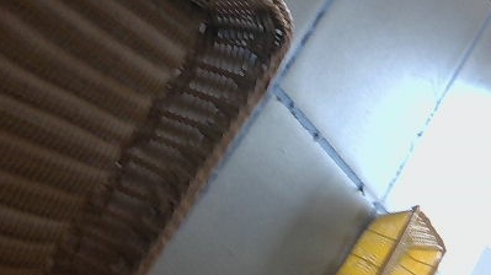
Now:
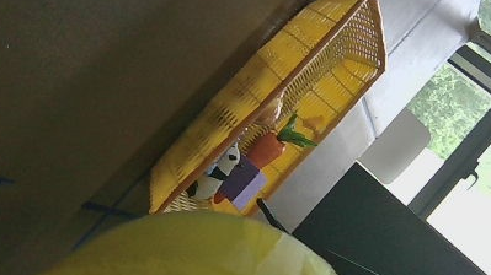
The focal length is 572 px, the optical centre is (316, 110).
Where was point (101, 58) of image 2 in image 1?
out of view
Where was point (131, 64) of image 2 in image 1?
out of view
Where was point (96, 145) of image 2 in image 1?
out of view
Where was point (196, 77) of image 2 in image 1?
out of view
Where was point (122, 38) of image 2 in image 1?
out of view
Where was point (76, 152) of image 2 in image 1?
out of view
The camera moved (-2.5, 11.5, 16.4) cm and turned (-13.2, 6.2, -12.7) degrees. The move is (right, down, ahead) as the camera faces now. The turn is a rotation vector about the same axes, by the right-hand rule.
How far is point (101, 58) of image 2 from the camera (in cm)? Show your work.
Same point in image 1: out of view, so can't triangulate
Depth by eye ≈ 52.4 cm
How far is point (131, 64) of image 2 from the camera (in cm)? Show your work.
Same point in image 1: out of view, so can't triangulate
Depth by eye ≈ 56.1 cm
